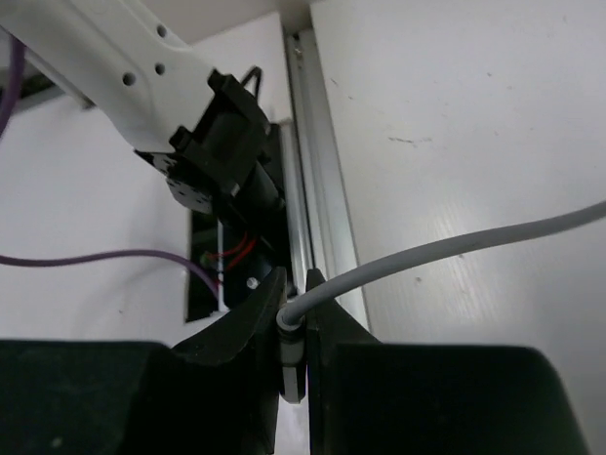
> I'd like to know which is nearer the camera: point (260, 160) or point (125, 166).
Between point (260, 160) and point (125, 166), the one more in the foreground is point (260, 160).
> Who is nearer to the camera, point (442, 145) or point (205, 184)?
Of the two, point (442, 145) and point (205, 184), the one nearest the camera is point (205, 184).
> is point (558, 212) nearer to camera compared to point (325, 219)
Yes.
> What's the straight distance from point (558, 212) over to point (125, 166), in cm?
The vector from point (558, 212) to point (125, 166) has a length of 48.0 cm.
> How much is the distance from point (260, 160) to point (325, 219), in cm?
The 3D distance between point (260, 160) and point (325, 219) comes to 9.4 cm.
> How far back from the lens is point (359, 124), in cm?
In camera coordinates, point (359, 124) has a depth of 39.9 cm.
